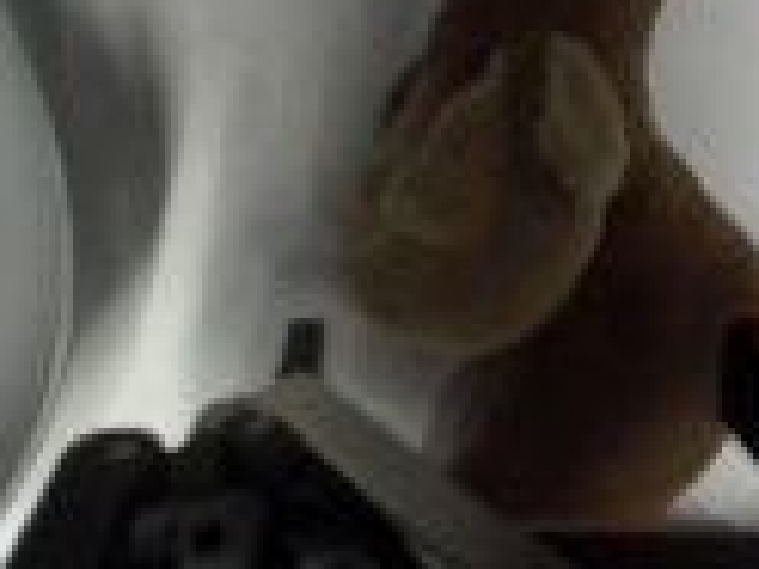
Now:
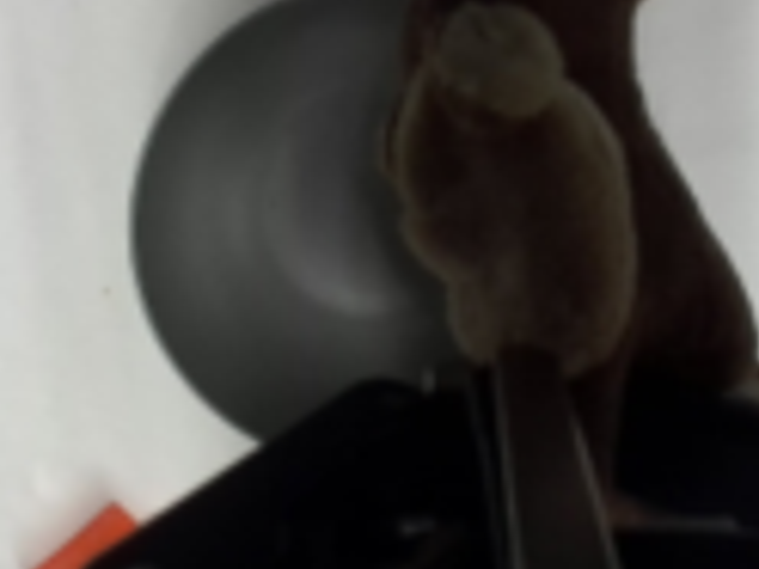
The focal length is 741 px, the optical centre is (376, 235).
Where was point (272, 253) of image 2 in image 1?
out of view
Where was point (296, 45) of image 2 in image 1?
out of view
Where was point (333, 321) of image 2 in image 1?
out of view
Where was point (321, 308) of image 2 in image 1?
out of view
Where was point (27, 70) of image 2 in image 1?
out of view
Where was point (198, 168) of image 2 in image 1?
out of view
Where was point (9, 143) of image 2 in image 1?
out of view
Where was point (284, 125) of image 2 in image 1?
out of view
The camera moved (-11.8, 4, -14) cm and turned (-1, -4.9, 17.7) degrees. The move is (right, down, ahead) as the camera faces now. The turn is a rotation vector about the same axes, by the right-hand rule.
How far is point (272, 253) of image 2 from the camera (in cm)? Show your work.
In image 1: out of view, so can't triangulate
Estimated depth: about 31.7 cm
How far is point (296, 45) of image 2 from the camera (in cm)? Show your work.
In image 1: out of view, so can't triangulate
Estimated depth: about 29.0 cm
